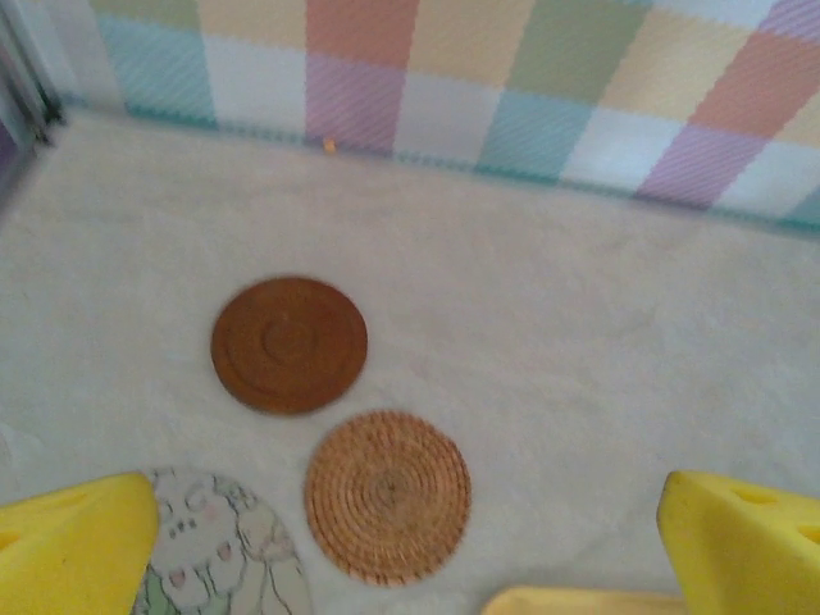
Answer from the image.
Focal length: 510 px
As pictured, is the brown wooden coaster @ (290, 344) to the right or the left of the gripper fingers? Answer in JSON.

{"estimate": "left"}

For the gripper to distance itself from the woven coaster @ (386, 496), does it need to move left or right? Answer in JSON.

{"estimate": "right"}

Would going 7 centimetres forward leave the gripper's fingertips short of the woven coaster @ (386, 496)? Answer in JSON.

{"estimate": true}

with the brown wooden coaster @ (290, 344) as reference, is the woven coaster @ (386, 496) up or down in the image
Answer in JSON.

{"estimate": "down"}

